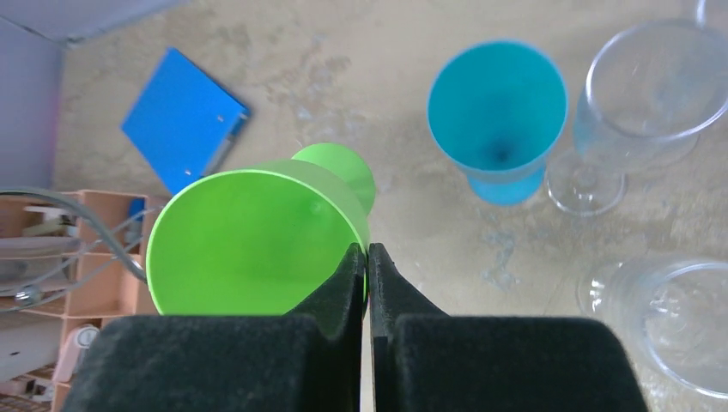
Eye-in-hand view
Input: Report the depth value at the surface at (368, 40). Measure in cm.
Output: Roughly 45.5 centimeters
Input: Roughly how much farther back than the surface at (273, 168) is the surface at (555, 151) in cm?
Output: Roughly 22.6 centimeters
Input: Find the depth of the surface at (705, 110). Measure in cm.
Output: Roughly 15.8 centimeters
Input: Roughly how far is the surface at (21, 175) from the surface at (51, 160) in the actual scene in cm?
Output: Roughly 5.2 centimeters
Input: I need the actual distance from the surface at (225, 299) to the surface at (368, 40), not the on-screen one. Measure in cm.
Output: Roughly 38.8 centimeters
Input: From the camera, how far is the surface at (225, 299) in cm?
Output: Roughly 16.4 centimeters
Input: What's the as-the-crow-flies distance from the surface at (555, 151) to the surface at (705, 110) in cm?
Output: Roughly 20.5 centimeters
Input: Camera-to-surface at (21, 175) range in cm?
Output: Roughly 64.4 centimeters
